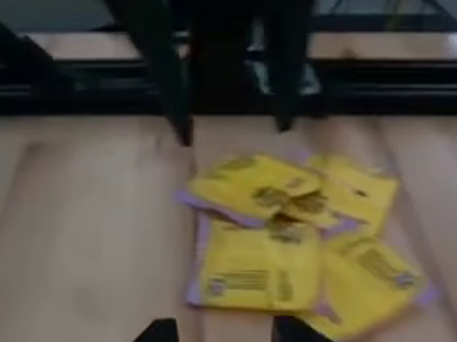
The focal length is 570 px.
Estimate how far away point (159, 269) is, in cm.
35.7
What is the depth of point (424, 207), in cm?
40.0
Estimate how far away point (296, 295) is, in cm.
32.4
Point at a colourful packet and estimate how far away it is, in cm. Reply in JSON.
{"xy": [371, 283], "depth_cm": 33.1}
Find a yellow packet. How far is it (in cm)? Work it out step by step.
Location: (259, 262)
Endpoints: (196, 260), (319, 269)
Size in the image = √((319 − 196)² + (269 − 260)²) = 123 px
True size ≈ 7.3 cm
Distance = focal length × true size / size in the image = 570 × 7.3 / 123 = 33.8 cm
